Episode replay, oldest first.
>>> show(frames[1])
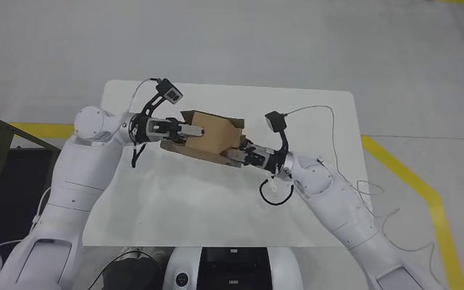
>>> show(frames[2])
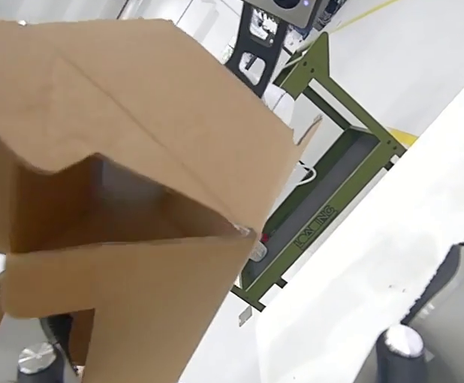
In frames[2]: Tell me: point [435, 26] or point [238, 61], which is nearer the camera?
point [238, 61]
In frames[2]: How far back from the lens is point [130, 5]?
6.55 m
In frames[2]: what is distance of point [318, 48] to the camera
0.96 m
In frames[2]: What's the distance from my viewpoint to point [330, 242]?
0.59 m
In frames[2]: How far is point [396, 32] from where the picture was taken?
3.09 m
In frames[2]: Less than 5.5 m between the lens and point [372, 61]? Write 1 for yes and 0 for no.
1
